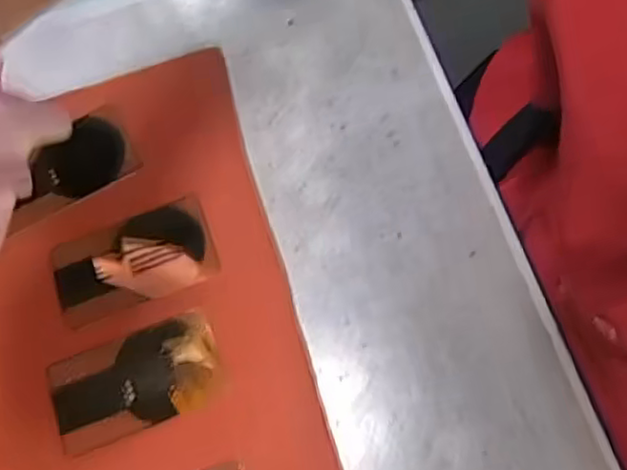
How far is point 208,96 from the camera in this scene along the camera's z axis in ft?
1.31

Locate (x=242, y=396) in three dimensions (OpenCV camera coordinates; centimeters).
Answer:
(-3.5, 8.0, 33.7)

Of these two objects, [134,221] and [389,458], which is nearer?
[389,458]

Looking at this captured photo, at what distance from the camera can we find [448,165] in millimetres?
372

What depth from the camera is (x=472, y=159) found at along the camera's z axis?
37.1cm

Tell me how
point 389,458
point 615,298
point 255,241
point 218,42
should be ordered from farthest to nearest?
point 218,42
point 255,241
point 389,458
point 615,298

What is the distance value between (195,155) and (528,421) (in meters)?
0.23

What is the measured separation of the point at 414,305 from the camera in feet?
1.15

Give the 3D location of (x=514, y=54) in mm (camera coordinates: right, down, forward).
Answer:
(136, -122, 440)

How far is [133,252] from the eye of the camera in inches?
14.47

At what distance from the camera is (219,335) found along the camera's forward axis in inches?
13.66

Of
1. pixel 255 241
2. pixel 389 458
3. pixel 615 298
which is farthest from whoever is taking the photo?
pixel 255 241

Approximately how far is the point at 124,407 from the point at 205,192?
12.0 cm

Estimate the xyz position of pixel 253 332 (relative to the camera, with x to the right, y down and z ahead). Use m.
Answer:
(-0.031, 0.050, 0.348)

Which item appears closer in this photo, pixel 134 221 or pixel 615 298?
pixel 615 298

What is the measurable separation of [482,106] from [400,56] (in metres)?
0.08

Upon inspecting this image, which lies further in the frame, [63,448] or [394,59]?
[394,59]

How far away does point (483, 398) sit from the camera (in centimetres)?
33.2

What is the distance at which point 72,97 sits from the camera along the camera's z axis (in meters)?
0.40

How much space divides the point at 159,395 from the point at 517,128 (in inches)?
10.62

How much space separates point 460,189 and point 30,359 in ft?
0.81

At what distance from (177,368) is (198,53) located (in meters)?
0.19

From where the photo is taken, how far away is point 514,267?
0.35 meters
